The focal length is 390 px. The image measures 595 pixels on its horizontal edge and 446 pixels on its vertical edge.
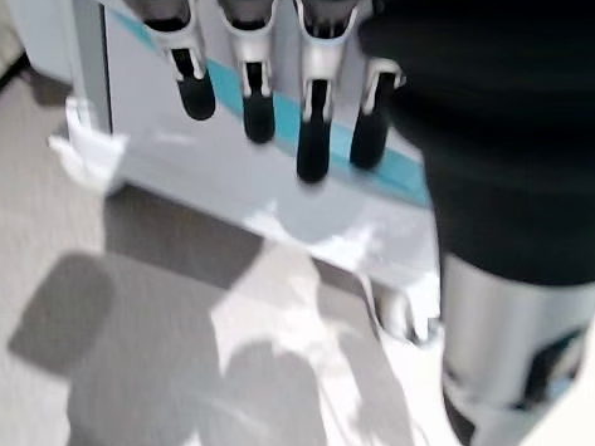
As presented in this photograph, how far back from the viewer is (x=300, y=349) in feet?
2.006

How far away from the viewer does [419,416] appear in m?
0.638

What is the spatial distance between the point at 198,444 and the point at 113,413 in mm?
118

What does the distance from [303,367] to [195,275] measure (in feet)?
0.739

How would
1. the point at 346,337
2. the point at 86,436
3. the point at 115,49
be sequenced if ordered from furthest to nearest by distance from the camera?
the point at 346,337 → the point at 86,436 → the point at 115,49

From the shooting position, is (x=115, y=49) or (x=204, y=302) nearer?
(x=115, y=49)

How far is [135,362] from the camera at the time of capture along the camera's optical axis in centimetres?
52.2

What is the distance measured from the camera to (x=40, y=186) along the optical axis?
562 mm

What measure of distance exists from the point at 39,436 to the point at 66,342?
114mm

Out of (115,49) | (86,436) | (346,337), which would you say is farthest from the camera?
(346,337)

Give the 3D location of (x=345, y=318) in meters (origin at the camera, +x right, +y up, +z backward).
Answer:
(0.083, -0.165, -0.661)

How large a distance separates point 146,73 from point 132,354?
0.383 meters

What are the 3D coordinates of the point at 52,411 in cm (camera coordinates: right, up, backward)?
(-30.8, -23.7, -46.7)

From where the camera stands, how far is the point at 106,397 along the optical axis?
493mm

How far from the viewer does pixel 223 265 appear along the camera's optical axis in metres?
0.616

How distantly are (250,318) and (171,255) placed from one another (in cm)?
15.8

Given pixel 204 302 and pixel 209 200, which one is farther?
pixel 204 302

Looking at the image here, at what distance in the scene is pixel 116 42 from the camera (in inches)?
11.90

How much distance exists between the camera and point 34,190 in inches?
21.98

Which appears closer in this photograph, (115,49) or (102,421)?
(115,49)

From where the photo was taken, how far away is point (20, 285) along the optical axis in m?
0.508

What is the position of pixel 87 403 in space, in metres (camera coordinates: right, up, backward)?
(-0.272, -0.235, -0.484)

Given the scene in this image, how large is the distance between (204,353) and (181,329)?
0.049 metres
